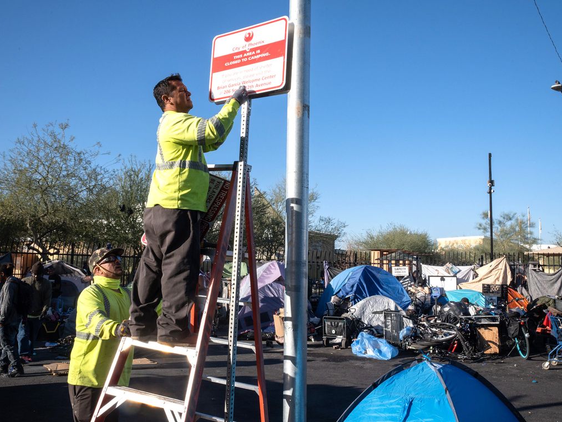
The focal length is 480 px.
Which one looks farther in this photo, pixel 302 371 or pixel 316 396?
pixel 316 396

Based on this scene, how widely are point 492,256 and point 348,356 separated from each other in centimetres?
1790

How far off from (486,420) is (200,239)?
3.32 metres

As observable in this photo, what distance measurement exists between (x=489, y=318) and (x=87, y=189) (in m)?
19.2

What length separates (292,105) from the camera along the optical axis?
3.15 meters

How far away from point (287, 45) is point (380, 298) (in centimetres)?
1239

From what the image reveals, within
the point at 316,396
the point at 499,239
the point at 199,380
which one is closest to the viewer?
the point at 199,380

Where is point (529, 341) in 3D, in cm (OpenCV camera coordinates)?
(620, 326, 1195)

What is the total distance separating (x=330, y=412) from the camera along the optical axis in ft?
22.7

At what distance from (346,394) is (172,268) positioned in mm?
6016

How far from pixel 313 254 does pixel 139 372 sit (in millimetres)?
18306

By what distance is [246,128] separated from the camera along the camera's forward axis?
10.3 ft

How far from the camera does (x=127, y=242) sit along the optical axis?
77.7 feet

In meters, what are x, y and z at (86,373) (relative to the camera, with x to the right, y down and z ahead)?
(-1.45, 1.21, 3.61)

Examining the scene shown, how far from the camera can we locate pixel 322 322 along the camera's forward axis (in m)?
14.6

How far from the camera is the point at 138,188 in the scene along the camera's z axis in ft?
82.4

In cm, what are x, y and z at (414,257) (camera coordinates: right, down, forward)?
(751, 263, 2695)

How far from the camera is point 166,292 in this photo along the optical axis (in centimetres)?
284

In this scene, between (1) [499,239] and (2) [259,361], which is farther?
(1) [499,239]

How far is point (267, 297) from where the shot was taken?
16083mm

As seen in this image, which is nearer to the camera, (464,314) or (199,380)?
(199,380)

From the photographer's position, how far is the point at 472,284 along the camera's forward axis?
21.2 m

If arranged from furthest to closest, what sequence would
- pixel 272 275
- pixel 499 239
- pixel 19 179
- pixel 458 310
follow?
pixel 499 239 > pixel 19 179 > pixel 272 275 > pixel 458 310
